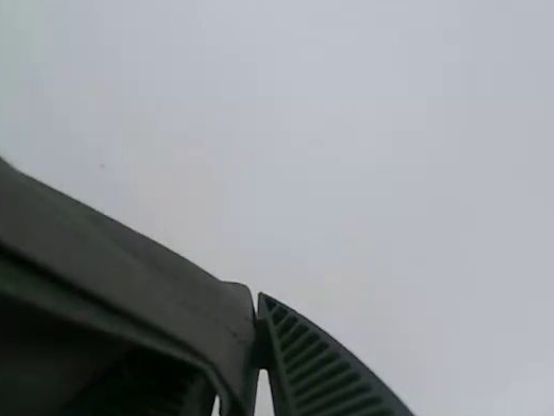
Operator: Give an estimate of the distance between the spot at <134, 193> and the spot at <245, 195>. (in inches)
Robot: 3.0 in
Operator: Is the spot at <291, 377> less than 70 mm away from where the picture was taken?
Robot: no
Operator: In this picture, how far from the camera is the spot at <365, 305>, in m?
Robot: 0.387 m
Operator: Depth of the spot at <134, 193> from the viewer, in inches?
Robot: 13.2 in
